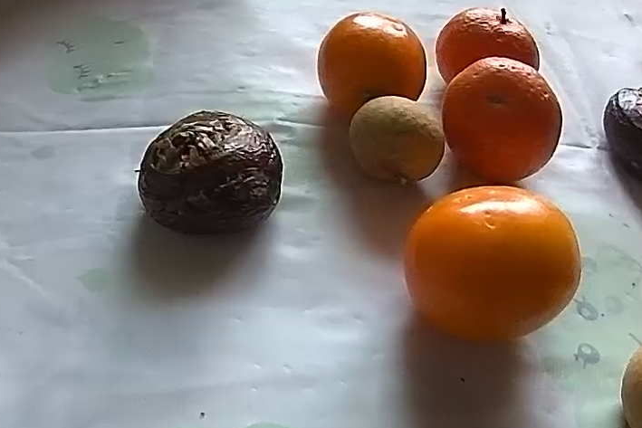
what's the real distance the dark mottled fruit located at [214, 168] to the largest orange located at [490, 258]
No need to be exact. around 3 inches
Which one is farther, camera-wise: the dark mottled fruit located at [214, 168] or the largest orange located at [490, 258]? the dark mottled fruit
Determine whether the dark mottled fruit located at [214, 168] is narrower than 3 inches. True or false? true
